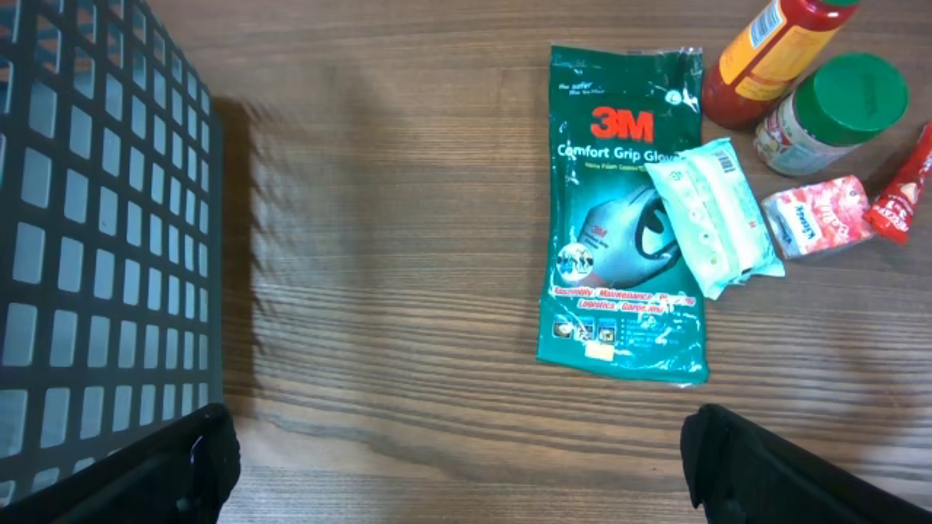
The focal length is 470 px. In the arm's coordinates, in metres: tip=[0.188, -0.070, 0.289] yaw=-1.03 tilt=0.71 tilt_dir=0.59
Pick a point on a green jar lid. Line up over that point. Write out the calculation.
Green jar lid: pixel (852, 95)
Where the gripper would land: (479, 395)
Error right in the image ~ 0.275 m
Error up in the image ~ 0.216 m
Image right, in the arm's axes = (cos(yaw), sin(yaw)) = (cos(-1.03), sin(-1.03)) = (0.515, -0.857)
Image up, in the arm's axes = (-sin(yaw), cos(yaw)) = (0.857, 0.515)
Move = error right * image right + error up * image up = 0.275 * (0.515, -0.857) + 0.216 * (0.857, 0.515) = (0.327, -0.124) m
Target = tip + move = (0.188, -0.070) + (0.327, -0.124) = (0.515, -0.194) m
Length of the move = sqrt(0.327**2 + (-0.124)**2) = 0.350 m
Lined up before moving (within 0.02 m)? 0.350 >= 0.02, so no
